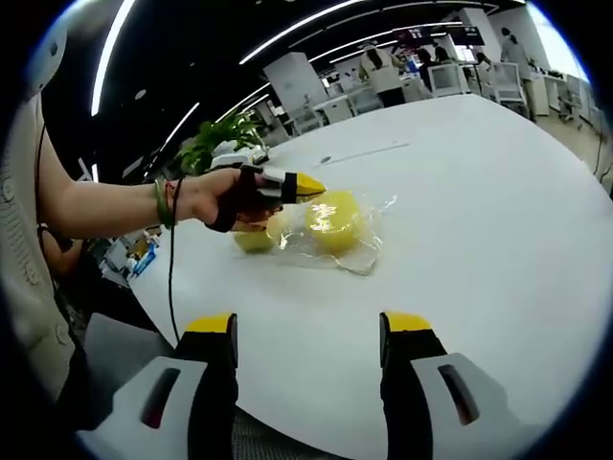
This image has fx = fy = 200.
Operator: What is the depth value of the thin strip at [372, 151]?
A) 49 centimetres
B) 24 centimetres
Robot: A) 49 centimetres
Operator: So how far away from us is the point at [381, 215] in this picture?
A) 66 centimetres
B) 29 centimetres
C) 99 centimetres
D) 44 centimetres
Robot: B) 29 centimetres
Operator: The green plant at [226, 129] — depth?
A) 187 centimetres
B) 73 centimetres
C) 116 centimetres
Robot: B) 73 centimetres
Operator: Say the depth of the point at [342, 284].
A) 8 centimetres
B) 23 centimetres
C) 14 centimetres
D) 5 centimetres
Robot: B) 23 centimetres
Operator: closest to cam between the point at [426, 159] and the point at [229, 167]?
A) the point at [229, 167]
B) the point at [426, 159]
Robot: A) the point at [229, 167]
